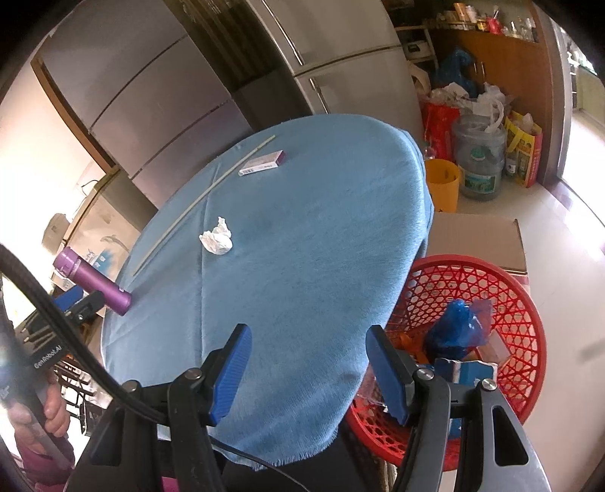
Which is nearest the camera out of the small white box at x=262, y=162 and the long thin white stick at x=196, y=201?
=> The small white box
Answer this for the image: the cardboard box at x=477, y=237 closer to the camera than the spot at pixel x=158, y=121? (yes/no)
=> Yes
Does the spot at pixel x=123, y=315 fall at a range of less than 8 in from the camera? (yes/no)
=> No
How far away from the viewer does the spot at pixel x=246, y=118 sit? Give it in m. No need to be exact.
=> 0.73 m
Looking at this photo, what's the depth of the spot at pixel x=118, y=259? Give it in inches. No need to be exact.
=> 41 in
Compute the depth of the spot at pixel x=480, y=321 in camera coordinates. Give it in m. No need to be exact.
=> 0.19 m
